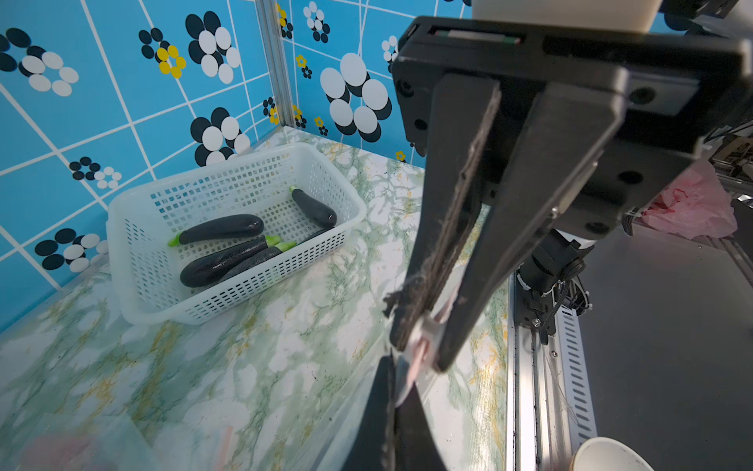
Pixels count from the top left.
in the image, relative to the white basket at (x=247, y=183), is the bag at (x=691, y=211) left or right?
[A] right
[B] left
A
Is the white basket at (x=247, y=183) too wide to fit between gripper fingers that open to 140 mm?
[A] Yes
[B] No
A
